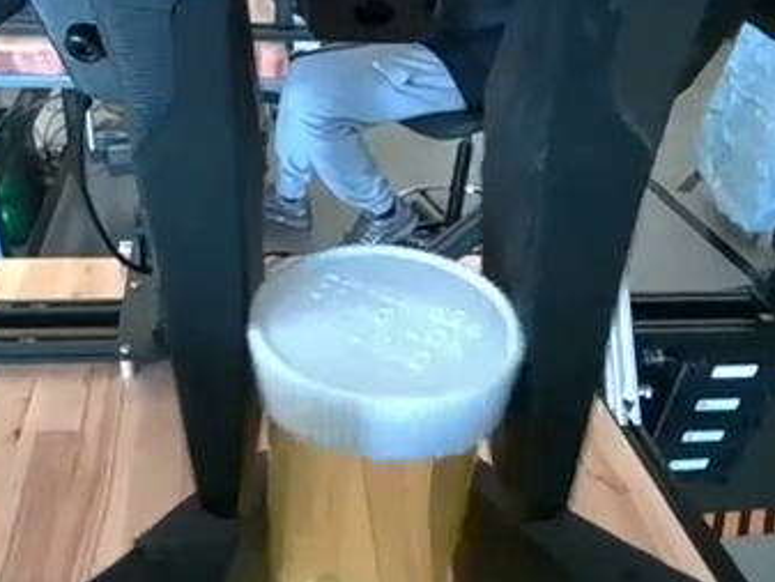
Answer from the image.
Right now, the white cap is 38 millimetres from the gripper tips.
